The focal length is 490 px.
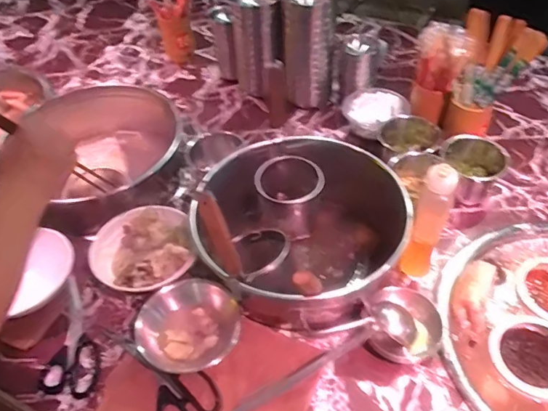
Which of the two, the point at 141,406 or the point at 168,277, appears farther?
the point at 168,277

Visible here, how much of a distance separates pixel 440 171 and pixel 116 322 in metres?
0.556

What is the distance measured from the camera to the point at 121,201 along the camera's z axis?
0.923 meters

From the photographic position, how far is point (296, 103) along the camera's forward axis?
1212 mm

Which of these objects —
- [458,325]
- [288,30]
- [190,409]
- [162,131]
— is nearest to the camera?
[190,409]

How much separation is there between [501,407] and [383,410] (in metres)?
0.158

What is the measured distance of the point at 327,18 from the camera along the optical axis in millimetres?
1033

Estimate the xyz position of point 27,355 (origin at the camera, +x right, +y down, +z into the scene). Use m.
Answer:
(-0.379, 0.231, 0.760)

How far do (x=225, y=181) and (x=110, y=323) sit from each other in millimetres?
324

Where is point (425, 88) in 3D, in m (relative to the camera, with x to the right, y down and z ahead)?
(0.311, -0.241, 1.009)

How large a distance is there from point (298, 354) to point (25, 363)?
0.415 metres

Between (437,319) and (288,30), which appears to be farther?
(288,30)

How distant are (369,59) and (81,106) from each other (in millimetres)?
661

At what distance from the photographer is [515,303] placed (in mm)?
772

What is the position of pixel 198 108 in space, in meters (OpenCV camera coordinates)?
(-0.186, -0.240, 1.213)

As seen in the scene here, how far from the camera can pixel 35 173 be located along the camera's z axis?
0.624m

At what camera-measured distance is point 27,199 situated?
601mm

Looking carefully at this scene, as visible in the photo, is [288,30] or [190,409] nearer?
[190,409]

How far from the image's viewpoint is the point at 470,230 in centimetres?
91.9

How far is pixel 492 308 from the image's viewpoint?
762 millimetres

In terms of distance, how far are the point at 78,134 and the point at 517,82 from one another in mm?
1064

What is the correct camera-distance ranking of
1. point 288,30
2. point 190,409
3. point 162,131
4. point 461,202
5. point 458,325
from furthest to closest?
point 162,131, point 288,30, point 461,202, point 458,325, point 190,409

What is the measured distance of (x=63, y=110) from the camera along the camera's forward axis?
1088mm
